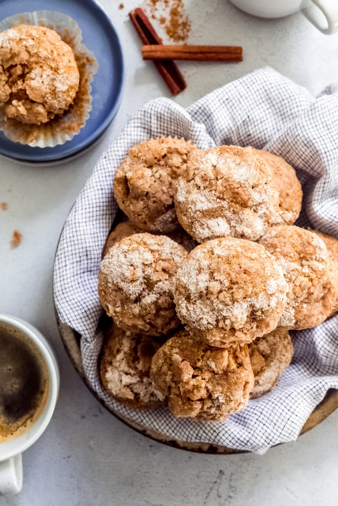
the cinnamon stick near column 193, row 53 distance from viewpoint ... 54.4 cm.
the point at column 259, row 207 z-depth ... 44.4 cm.
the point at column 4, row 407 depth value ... 51.1 cm.
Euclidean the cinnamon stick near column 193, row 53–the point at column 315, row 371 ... 26.6 cm.
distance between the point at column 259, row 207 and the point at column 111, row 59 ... 18.6 cm.
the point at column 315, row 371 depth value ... 50.2 cm.
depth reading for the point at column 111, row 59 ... 53.8 cm.
